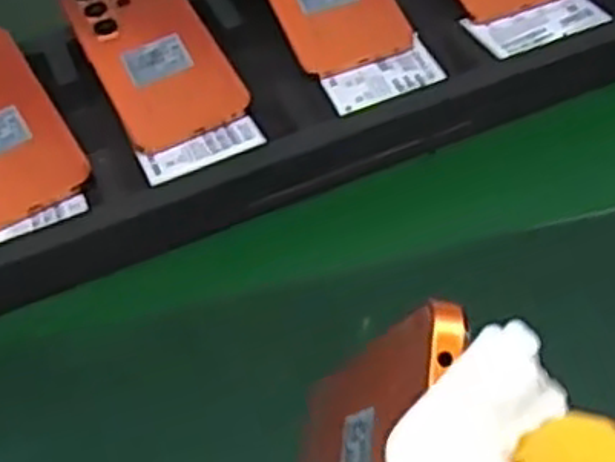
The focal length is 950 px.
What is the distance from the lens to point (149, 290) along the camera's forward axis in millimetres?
556

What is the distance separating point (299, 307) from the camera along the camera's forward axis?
1.628 feet

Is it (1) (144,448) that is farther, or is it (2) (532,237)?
(2) (532,237)

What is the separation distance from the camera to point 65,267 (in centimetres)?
52.6

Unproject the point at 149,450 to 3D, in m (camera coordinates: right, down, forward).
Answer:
(-0.073, 0.102, 0.449)

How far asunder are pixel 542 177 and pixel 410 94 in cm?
11.2

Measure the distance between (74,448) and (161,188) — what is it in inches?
6.47

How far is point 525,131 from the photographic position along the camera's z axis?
599 millimetres

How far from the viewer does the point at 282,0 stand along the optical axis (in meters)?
0.63

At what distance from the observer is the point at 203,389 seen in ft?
1.55

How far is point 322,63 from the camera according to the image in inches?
23.61

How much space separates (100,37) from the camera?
0.62m

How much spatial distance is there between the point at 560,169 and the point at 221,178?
0.751 feet

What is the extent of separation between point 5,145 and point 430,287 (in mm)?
271

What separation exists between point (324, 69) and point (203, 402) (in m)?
0.24

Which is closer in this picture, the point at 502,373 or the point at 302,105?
the point at 502,373

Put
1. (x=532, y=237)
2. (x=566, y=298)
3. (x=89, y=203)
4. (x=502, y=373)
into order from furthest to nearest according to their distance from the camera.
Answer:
(x=89, y=203), (x=532, y=237), (x=566, y=298), (x=502, y=373)

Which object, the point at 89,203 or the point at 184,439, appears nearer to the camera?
the point at 184,439

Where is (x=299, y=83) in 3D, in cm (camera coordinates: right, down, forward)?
(-0.5, -9.2, 58.9)

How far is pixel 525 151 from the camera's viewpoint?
0.61 metres

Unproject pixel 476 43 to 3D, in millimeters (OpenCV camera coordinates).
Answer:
(107, -119, 599)

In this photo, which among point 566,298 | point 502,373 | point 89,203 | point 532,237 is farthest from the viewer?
point 89,203

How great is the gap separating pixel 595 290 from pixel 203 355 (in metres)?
0.20
